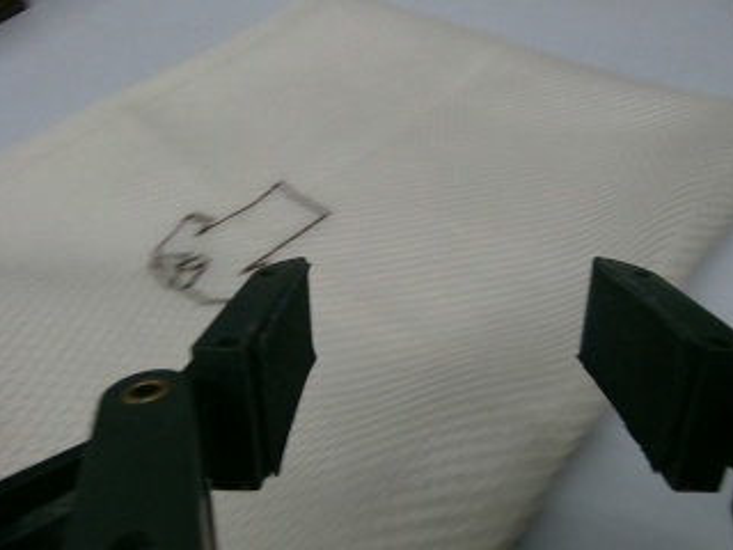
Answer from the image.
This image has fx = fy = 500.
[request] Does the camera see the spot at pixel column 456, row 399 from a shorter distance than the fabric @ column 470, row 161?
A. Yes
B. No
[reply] A.
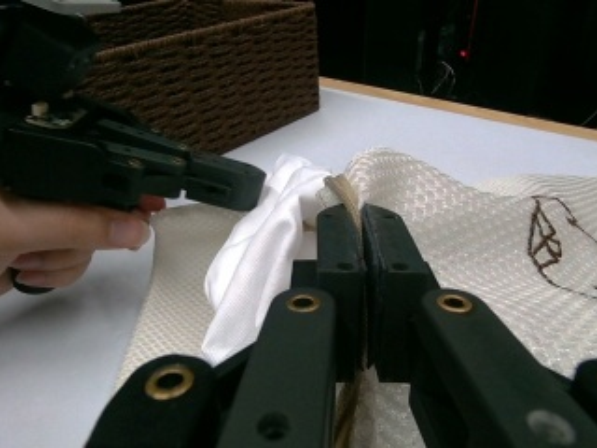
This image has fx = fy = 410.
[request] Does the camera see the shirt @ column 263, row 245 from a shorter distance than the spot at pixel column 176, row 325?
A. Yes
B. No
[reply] A.
